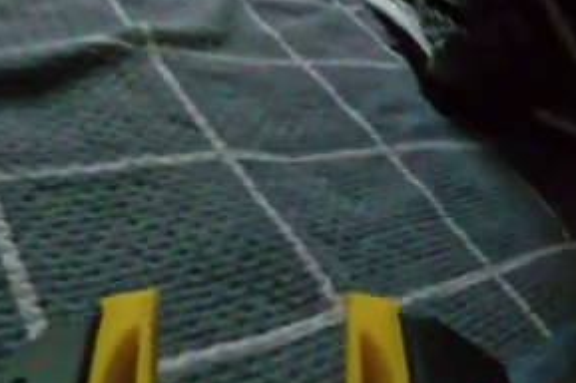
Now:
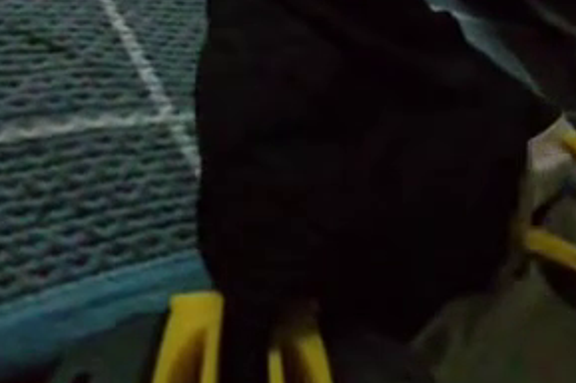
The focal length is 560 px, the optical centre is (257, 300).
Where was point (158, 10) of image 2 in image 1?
[66, 226]
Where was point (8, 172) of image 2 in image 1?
out of view
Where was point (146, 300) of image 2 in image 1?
out of view
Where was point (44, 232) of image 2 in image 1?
out of view
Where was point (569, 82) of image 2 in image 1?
out of view
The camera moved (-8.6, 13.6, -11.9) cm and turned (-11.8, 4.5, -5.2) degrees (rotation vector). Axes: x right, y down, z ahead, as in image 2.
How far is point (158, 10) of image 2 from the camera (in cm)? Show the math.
Match in image 1: (66, 226)
Lens distortion: too large to triangulate
Estimated depth ≈ 54.7 cm
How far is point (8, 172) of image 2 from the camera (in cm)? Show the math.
Match in image 1: out of view, so can't triangulate
Estimated depth ≈ 38.1 cm
